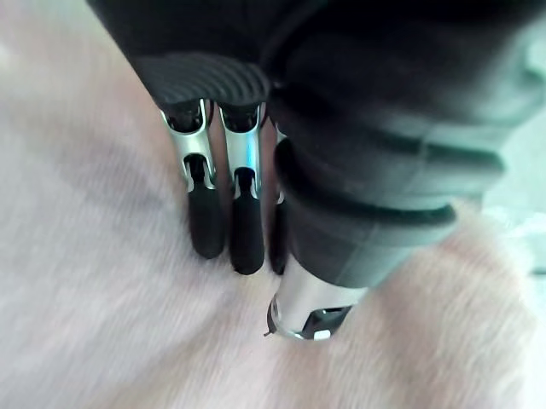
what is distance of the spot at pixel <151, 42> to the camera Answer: Roughly 66 millimeters
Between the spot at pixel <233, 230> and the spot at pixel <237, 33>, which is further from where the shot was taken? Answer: The spot at pixel <233, 230>
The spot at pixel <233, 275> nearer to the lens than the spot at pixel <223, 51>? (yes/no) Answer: No
